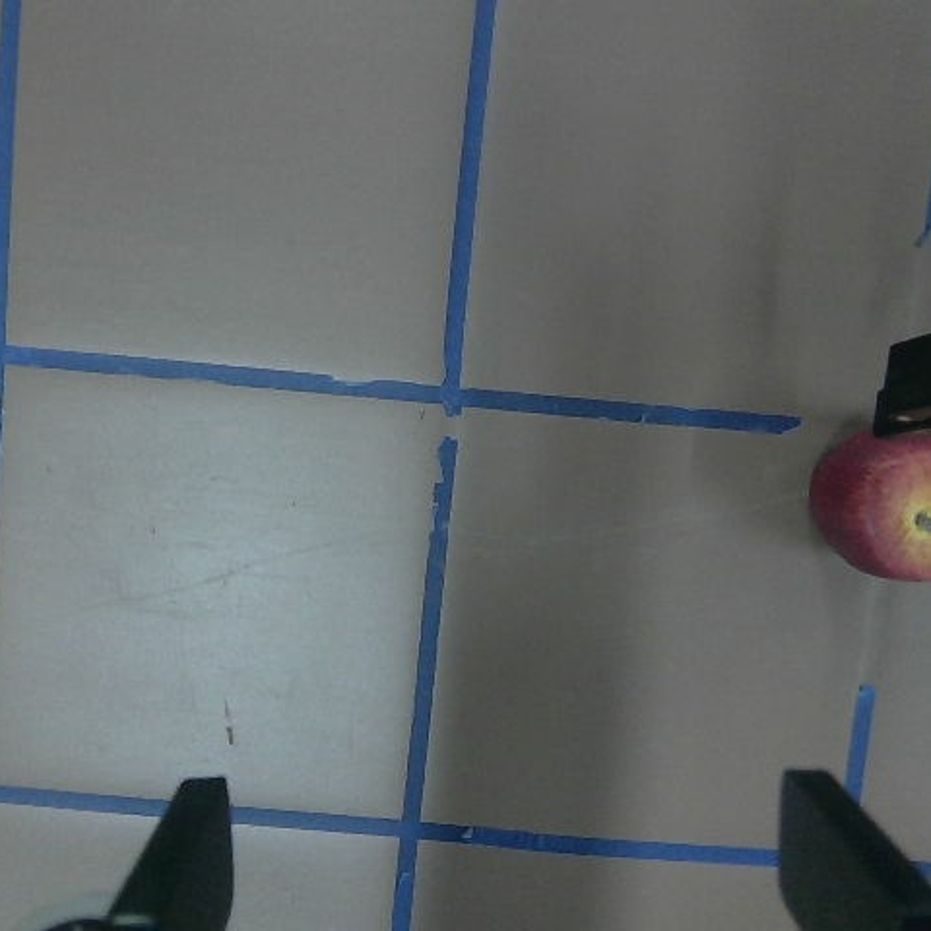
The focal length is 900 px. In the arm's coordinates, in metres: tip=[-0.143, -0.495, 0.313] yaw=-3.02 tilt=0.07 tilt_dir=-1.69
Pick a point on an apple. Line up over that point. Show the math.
Apple: pixel (900, 505)
Going straight down, the gripper lands at: (448, 550)
Error right in the image ≈ 0.207 m
Error up in the image ≈ 0.025 m
Image right, in the arm's axes = (cos(yaw), sin(yaw)) = (cos(-3.02), sin(-3.02)) = (-0.993, -0.121)
Image up, in the arm's axes = (-sin(yaw), cos(yaw)) = (0.121, -0.993)
Move = error right × image right + error up × image up = 0.207 × (-0.993, -0.121) + 0.025 × (0.121, -0.993) = (-0.203, -0.050) m
Goal = tip + move = (-0.143, -0.495) + (-0.203, -0.050) = (-0.346, -0.545) m
Distance to move = √((-0.203)² + (-0.050)²) = 0.209 m
Already lined up (within 0.02 m)? 0.209 ≥ 0.02, so no
